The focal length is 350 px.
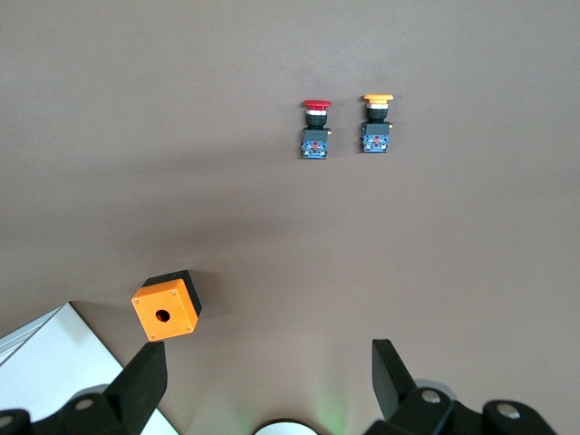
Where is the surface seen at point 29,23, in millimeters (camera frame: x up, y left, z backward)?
(254, 340, -451)

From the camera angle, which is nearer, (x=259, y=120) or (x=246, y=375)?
(x=259, y=120)

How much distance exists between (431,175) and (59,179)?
55.5 centimetres

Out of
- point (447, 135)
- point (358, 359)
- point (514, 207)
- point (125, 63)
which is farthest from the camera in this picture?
point (358, 359)

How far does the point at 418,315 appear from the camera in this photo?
0.601m

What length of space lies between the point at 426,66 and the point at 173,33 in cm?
34.2

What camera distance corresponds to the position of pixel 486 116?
0.497 metres

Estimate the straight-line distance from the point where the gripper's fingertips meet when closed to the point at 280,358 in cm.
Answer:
49.7

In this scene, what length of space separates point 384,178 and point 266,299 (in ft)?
0.893

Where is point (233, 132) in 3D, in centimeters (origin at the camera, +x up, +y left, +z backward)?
(12.3, 8.4, -50.0)

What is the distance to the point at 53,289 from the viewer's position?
572 mm

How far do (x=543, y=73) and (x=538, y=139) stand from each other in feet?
0.294

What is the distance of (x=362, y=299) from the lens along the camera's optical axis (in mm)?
589

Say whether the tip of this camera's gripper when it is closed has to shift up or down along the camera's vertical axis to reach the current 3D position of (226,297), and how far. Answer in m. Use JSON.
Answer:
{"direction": "down", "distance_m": 0.071}

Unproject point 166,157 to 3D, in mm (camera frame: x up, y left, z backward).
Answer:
(90, 183, -509)

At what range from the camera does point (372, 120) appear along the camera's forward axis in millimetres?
477

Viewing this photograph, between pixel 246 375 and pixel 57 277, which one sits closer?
pixel 57 277

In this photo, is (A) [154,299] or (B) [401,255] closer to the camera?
(A) [154,299]

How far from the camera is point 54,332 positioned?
20.62 inches

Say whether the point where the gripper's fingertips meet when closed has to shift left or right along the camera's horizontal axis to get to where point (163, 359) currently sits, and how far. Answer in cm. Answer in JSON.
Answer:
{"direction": "left", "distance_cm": 4.5}

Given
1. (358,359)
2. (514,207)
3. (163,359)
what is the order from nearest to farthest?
(163,359)
(514,207)
(358,359)

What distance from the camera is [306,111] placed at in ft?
1.548

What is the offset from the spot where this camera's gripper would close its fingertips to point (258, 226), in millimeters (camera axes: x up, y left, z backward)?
(49, 41, -381)

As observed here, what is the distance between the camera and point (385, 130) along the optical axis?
47.5 centimetres

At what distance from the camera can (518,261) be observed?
57.1 centimetres

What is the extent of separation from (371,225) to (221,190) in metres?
0.236

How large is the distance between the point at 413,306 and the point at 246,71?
0.457 m
